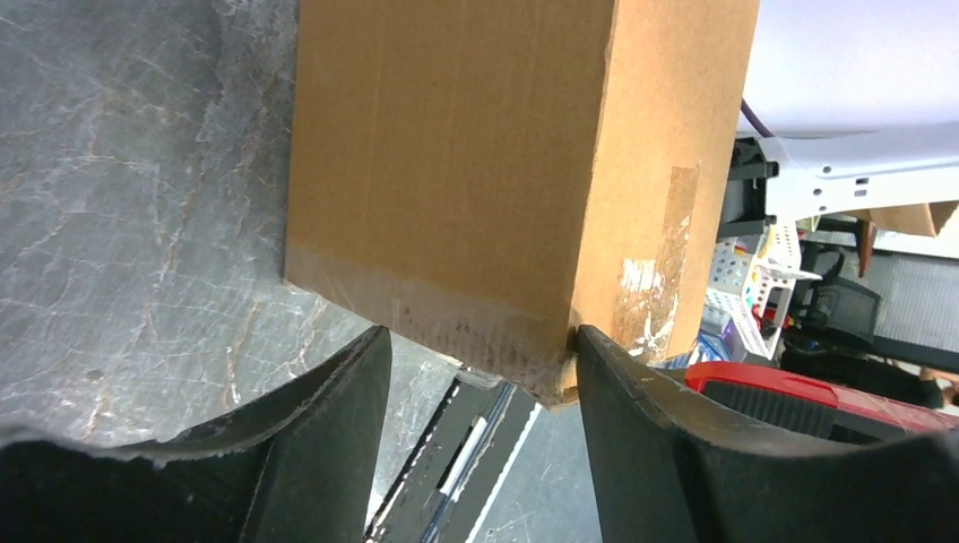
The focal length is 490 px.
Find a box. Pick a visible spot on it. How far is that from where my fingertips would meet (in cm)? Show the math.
Where the fingertips would meet: at (481, 334), depth ~ 14.9 cm
Box: at (513, 125), depth ~ 15.5 cm
Ahead = object depth - fingertip depth = 15.5 - 14.9 = 0.6 cm
Right of the fingertips ~ 1.0 cm
Down from the fingertips ~ -6.5 cm
Distance = sqrt(ahead**2 + right**2 + down**2) = sqrt(0.6**2 + 1.0**2 + (-6.5)**2) = 6.6 cm
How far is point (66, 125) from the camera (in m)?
0.195
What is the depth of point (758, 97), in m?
0.703
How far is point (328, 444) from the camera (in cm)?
8.5
